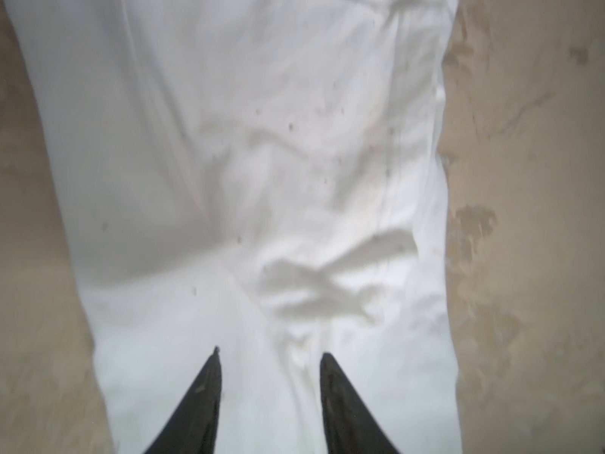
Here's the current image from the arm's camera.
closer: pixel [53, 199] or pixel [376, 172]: Pixel [53, 199]
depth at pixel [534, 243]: 22.8 cm
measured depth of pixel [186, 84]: 13.2 cm
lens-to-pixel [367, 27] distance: 16.6 cm
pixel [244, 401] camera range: 15.3 cm
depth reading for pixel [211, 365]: 8.2 cm
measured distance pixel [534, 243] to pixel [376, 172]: 15.3 cm
